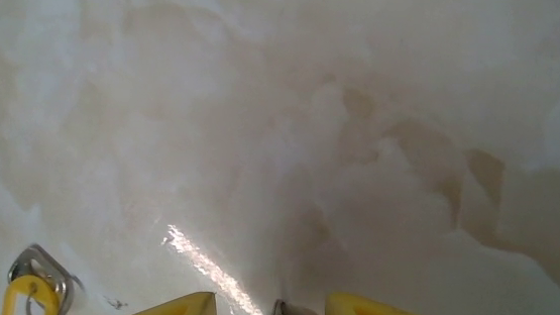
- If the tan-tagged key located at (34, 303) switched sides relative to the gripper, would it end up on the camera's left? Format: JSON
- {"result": "no"}
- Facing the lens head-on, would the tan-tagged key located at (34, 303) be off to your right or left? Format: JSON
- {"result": "right"}
